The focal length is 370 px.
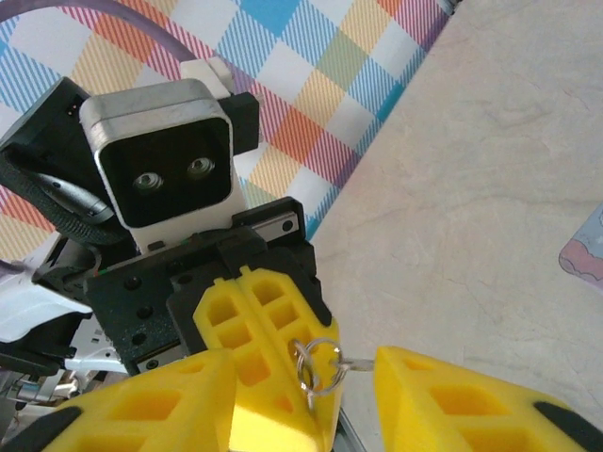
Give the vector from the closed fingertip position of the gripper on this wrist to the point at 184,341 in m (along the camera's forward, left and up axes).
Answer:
(0.030, 0.039, -0.003)

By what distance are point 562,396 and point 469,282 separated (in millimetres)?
146

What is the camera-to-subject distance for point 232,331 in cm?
12.6

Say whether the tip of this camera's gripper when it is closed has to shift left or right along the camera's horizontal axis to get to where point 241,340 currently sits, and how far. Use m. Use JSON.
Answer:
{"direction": "left", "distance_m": 0.021}

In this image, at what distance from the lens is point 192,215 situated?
0.159 meters

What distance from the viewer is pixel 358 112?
0.793 meters

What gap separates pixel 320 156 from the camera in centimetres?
79.8

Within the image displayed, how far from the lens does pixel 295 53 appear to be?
2.330 ft

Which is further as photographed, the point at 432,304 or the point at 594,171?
the point at 432,304

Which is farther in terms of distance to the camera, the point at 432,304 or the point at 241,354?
the point at 432,304

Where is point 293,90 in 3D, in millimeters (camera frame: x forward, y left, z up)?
(732, 7, 270)

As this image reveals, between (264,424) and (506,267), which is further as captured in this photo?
(506,267)

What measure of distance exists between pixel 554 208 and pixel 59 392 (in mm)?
1113

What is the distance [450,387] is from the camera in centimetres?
7.0

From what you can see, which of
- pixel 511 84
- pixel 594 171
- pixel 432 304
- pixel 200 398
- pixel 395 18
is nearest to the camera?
pixel 200 398

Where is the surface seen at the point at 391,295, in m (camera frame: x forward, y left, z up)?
(0.526, -0.134, -0.097)

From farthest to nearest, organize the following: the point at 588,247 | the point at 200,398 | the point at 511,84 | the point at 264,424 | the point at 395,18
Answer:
1. the point at 395,18
2. the point at 511,84
3. the point at 588,247
4. the point at 264,424
5. the point at 200,398

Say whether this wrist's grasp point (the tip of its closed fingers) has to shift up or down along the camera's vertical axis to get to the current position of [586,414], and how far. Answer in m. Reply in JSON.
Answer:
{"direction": "down", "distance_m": 0.117}

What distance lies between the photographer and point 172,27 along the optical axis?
629 mm

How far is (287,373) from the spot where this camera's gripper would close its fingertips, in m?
0.027

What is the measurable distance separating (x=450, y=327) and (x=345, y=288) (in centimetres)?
21.1

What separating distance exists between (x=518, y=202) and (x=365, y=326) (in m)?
0.261

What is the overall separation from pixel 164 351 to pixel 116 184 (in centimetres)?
8.7

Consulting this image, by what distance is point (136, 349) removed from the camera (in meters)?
0.159

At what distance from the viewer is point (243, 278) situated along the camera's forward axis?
14.1 centimetres

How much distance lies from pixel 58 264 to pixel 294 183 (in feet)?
1.892

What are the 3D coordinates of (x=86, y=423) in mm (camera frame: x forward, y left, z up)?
(60, 35, -32)
